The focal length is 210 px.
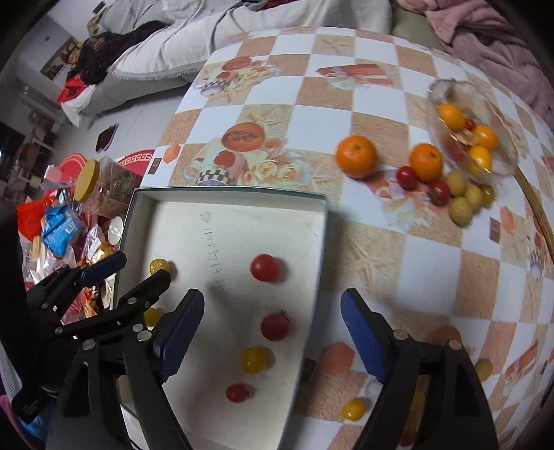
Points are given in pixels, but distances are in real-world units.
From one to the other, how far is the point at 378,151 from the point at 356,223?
79 millimetres

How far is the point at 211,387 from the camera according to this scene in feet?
0.56

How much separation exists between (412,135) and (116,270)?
1.099 ft

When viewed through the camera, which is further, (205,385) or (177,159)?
(177,159)

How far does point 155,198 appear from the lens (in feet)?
0.73

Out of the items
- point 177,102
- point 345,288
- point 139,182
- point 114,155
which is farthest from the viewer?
point 114,155

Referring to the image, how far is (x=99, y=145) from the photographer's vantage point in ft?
4.13

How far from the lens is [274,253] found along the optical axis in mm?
183

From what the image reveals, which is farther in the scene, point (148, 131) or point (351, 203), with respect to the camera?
point (148, 131)

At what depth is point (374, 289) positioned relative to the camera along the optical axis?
0.522ft

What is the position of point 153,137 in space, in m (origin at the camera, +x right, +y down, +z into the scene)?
(-0.740, -0.618, 1.085)

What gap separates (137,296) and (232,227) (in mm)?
106

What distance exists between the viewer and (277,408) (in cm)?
15.3

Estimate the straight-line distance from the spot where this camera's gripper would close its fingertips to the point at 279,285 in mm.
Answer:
48

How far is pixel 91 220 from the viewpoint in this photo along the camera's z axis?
0.47 metres

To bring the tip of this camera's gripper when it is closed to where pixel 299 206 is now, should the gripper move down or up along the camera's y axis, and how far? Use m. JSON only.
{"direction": "up", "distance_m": 0.061}

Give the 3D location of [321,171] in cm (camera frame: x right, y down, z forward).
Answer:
(4.6, -6.1, 19.0)

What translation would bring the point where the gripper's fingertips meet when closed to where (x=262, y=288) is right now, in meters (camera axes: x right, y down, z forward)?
(-0.009, 0.008, 0.050)

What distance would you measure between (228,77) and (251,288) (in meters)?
0.30

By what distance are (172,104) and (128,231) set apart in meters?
1.36

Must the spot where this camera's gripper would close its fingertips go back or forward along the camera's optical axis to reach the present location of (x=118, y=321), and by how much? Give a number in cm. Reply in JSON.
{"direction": "back", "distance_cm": 3.0}

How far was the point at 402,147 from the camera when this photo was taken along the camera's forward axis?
0.17 metres

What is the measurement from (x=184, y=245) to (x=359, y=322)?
0.18m

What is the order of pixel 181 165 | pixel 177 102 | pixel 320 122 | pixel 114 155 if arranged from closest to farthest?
pixel 320 122 < pixel 181 165 < pixel 177 102 < pixel 114 155

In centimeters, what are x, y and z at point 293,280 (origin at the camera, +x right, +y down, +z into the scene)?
(1.8, 3.7, 17.5)

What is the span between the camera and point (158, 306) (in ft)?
0.67

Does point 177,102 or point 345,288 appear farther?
point 177,102
